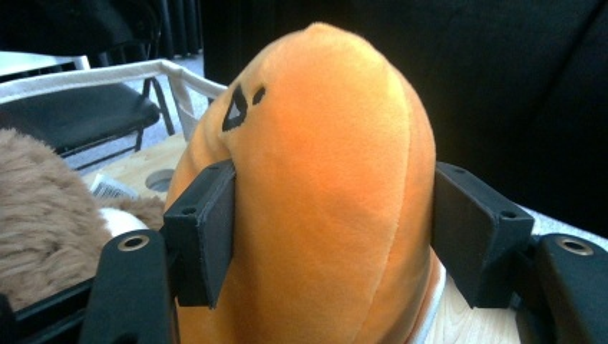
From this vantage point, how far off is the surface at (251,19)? ~134.0 centimeters.
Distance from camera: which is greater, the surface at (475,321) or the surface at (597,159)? The surface at (597,159).
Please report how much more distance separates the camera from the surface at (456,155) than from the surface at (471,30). ~21.0 centimeters.
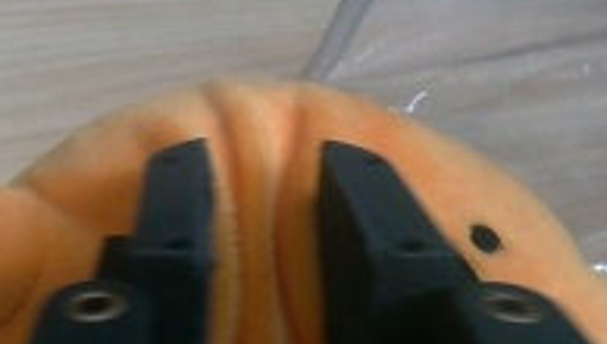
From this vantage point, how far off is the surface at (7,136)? ~22.5 centimeters.
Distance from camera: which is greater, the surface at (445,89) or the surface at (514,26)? The surface at (514,26).
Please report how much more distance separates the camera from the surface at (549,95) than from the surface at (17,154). ~10.8 centimeters.
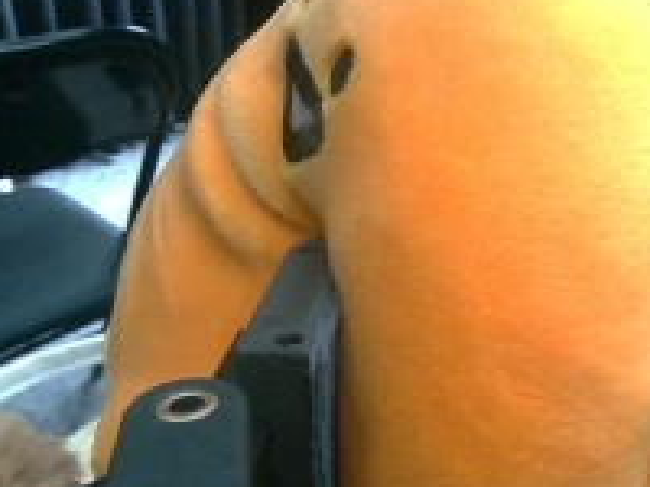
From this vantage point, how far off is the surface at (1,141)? ~79.6 centimeters.
